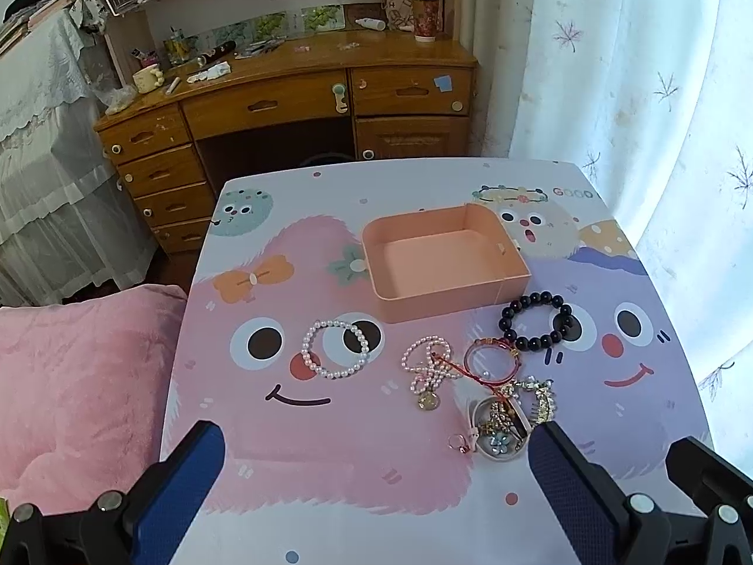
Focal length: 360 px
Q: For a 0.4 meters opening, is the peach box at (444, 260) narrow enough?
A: Yep
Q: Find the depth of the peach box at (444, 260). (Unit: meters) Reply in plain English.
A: The z-distance from the camera to the peach box at (444, 260) is 0.453 meters.
